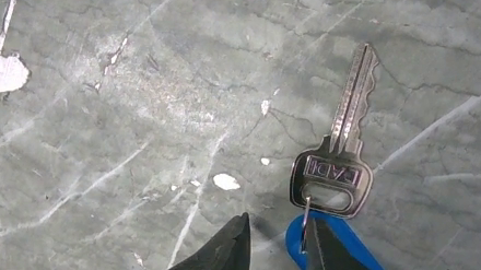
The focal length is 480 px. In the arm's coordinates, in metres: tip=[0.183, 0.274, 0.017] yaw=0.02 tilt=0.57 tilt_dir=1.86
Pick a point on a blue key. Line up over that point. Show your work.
Blue key: at (293, 232)
Going straight down, the gripper lands at: (283, 217)
Gap right in the picture ≈ 0.003 m
Gap up in the picture ≈ -0.005 m
Picture right, in the arm's axes = (cos(yaw), sin(yaw)) = (cos(0.02), sin(0.02)) = (1.000, 0.020)
Picture up, in the arm's axes = (-sin(yaw), cos(yaw)) = (-0.020, 1.000)
Move = gap right × picture right + gap up × picture up = 0.003 × (1.000, 0.020) + (-0.005) × (-0.020, 1.000) = (0.003, -0.005) m
Goal = tip + move = (0.183, 0.274) + (0.003, -0.005) = (0.186, 0.269) m
Length of the move = √(0.003² + (-0.005)²) = 0.006 m
Lined up before moving (within 0.02 m)? 0.006 < 0.02, so yes
